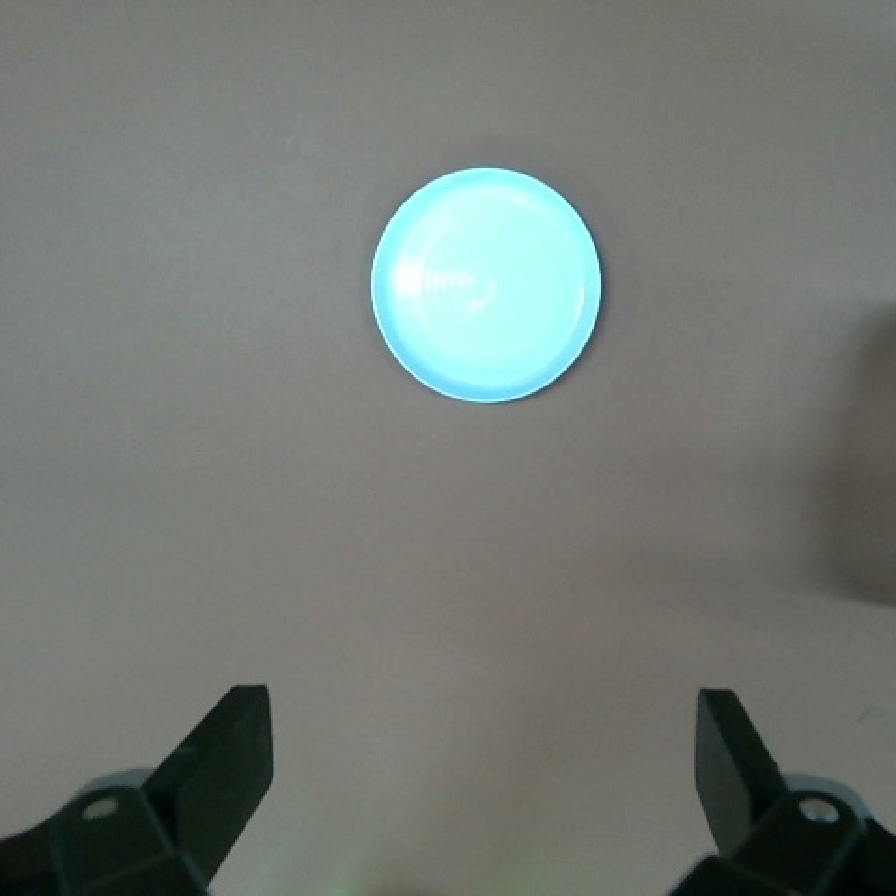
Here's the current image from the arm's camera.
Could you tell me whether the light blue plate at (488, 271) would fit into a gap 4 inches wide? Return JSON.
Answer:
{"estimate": false}
